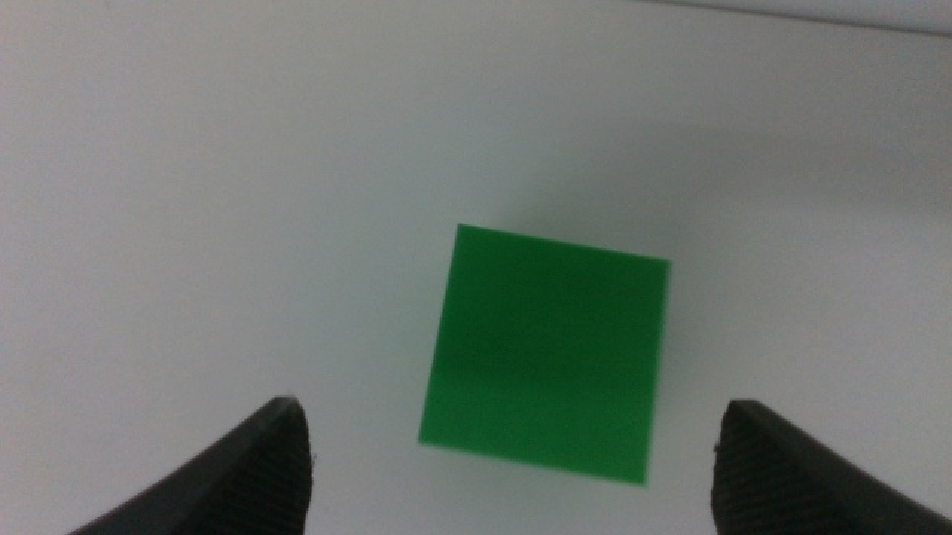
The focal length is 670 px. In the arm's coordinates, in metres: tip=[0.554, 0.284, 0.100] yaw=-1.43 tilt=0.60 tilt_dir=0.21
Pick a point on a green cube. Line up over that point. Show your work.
Green cube: pixel (540, 394)
Spot straight below the gripper: (512, 443)
Gap right in the picture ≈ 0.006 m
Gap up in the picture ≈ 0.010 m
Picture right, in the arm's axes = (cos(yaw), sin(yaw)) = (cos(-1.43), sin(-1.43)) = (0.140, -0.990)
Picture up, in the arm's axes = (-sin(yaw), cos(yaw)) = (0.990, 0.140)
Move = gap right × picture right + gap up × picture up = 0.006 × (0.140, -0.990) + 0.010 × (0.990, 0.140) = (0.011, -0.005) m
New position = tip + move = (0.554, 0.284) + (0.011, -0.005) = (0.565, 0.279) m
Length of the move = √(0.011² + (-0.005)²) = 0.012 m
Lined up before moving (within 0.02 m)? 0.012 < 0.02, so yes
